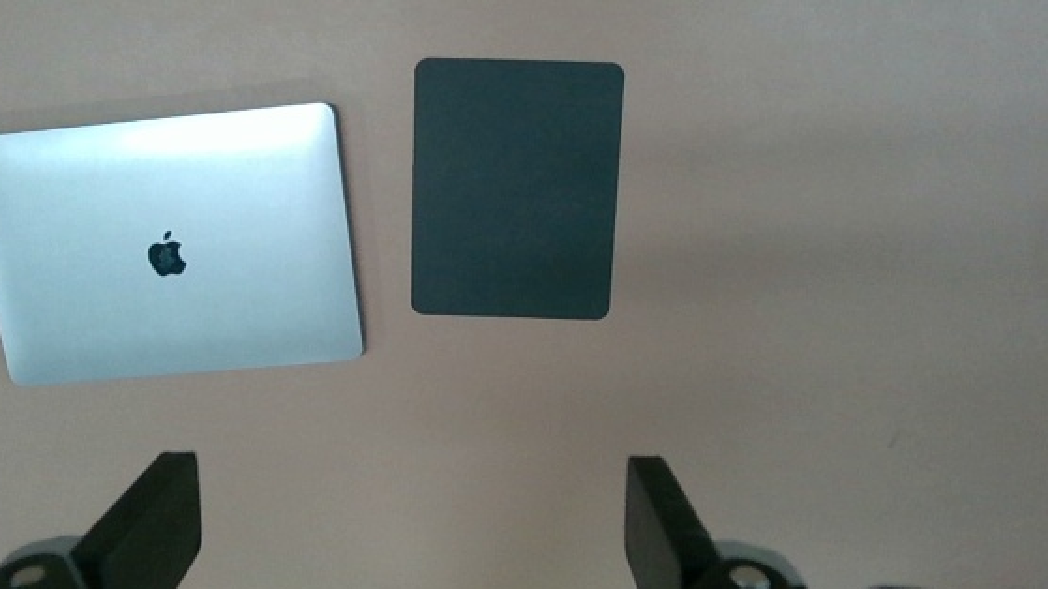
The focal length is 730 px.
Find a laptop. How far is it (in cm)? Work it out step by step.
Location: (154, 246)
Edges: (149, 121), (174, 371)
Apparent size = √((174 - 149)² + (371 - 121)²) = 251 px
Actual size ≈ 21.1 cm
Distance = focal length · actual size / apparent size = 730 · 21.1 / 251 = 61.4 cm
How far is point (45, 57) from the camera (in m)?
0.575
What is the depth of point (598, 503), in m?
0.637
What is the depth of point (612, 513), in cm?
63.8
